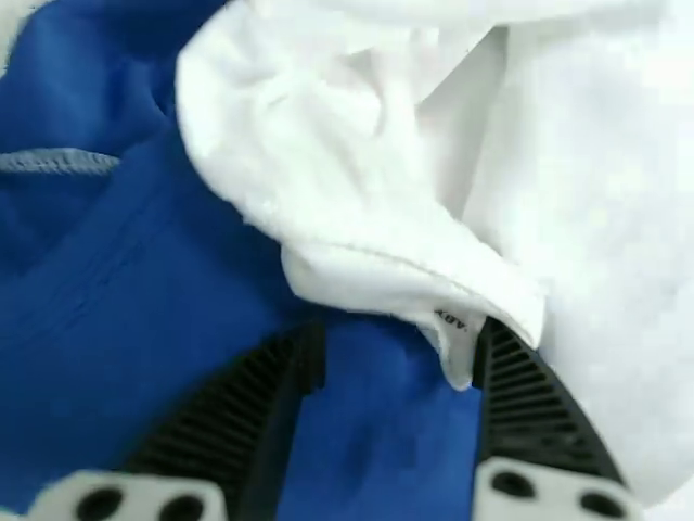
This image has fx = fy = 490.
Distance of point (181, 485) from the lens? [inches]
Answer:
2.9 in.
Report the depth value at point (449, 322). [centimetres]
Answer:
13.7 cm.
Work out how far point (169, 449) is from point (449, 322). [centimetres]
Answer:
8.0 cm.
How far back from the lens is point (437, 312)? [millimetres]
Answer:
136 mm.
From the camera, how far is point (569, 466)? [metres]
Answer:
0.079 m.
